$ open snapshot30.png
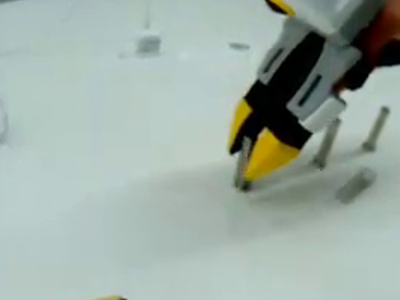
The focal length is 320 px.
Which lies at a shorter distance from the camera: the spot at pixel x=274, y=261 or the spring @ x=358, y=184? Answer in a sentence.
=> It looks like the spot at pixel x=274, y=261 is nearer.
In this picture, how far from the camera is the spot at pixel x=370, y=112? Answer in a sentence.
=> The spot at pixel x=370, y=112 sits about 0.421m away.
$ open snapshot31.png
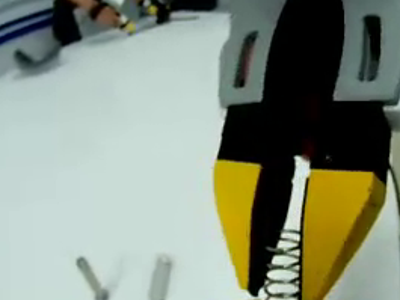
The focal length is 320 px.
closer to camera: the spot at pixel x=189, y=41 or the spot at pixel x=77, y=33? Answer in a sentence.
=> The spot at pixel x=189, y=41 is closer to the camera.
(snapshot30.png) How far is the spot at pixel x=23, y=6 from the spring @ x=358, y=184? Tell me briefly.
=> Close to 0.933m.
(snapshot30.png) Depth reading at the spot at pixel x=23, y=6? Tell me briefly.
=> Approximately 0.753m.
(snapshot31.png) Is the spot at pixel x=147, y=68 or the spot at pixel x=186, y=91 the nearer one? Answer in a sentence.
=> The closer one is the spot at pixel x=186, y=91.
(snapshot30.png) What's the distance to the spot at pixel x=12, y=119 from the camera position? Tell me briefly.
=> 0.346m, roughly.
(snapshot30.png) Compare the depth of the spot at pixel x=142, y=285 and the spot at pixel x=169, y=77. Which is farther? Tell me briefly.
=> Farther: the spot at pixel x=169, y=77
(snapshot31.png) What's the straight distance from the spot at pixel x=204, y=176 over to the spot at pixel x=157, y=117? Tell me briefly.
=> About 0.211m.
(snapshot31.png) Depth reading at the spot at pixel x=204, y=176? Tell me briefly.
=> 0.440m from the camera.
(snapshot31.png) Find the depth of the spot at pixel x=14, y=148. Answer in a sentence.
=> The depth is 0.542m.
